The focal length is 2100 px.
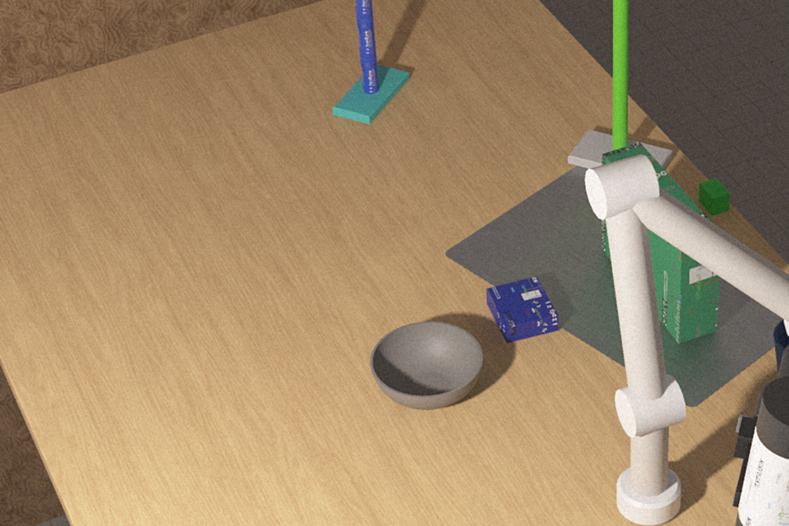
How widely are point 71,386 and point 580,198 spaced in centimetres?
74.6

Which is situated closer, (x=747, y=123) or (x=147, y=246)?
(x=147, y=246)

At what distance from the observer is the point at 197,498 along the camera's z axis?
2494 mm

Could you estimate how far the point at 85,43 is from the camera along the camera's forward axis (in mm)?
3187

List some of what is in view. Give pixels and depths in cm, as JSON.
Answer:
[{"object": "box", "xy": [522, 309], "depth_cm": 267.6}]

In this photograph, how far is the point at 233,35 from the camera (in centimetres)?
325.9

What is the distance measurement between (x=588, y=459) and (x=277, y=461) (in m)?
0.38

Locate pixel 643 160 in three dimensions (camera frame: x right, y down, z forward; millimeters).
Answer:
(263, -108, 2222)

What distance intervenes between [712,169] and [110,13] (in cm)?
164.2

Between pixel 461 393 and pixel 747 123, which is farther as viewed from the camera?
pixel 747 123

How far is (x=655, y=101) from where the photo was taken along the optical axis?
458.5 cm

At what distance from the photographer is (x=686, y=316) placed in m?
2.62

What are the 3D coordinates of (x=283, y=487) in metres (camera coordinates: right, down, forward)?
(-0.132, 0.268, 2.499)

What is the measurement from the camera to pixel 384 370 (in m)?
2.61

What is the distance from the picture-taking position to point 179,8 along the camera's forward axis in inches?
126.78

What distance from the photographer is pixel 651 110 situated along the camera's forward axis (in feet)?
14.96

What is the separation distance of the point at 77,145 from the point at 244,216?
318mm

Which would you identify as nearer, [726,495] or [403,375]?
[726,495]
